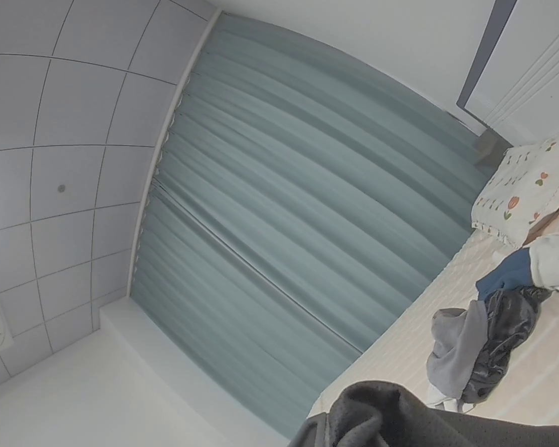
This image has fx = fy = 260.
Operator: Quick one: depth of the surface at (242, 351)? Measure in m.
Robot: 2.401 meters.
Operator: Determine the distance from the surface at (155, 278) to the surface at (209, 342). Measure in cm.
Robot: 96.9 centimeters.
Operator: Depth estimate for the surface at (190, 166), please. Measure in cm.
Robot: 237.5 centimeters.
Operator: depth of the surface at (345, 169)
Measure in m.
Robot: 1.711 meters.
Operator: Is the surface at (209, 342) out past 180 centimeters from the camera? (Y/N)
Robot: Y.
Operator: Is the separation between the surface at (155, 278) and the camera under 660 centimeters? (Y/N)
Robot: Y.
